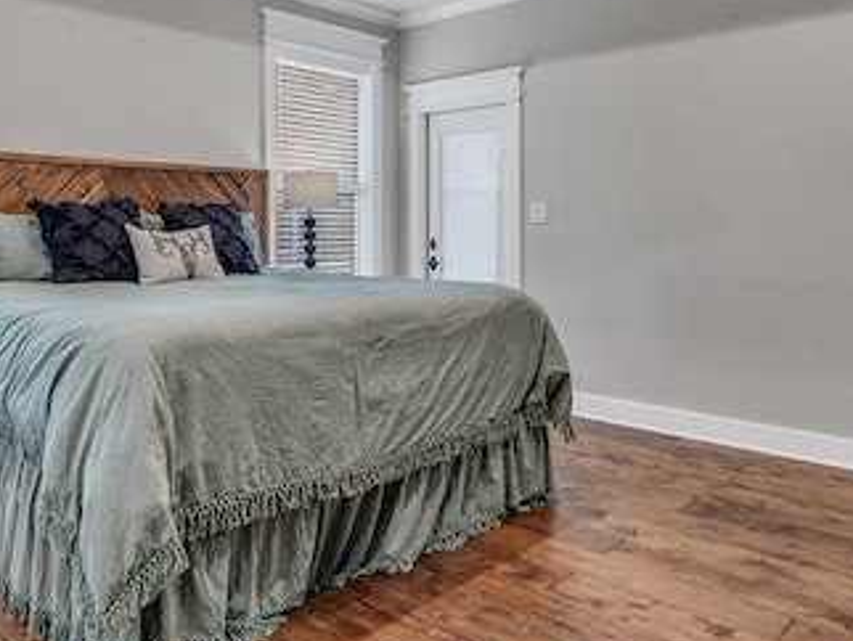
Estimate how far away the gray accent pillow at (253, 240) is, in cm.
417.2
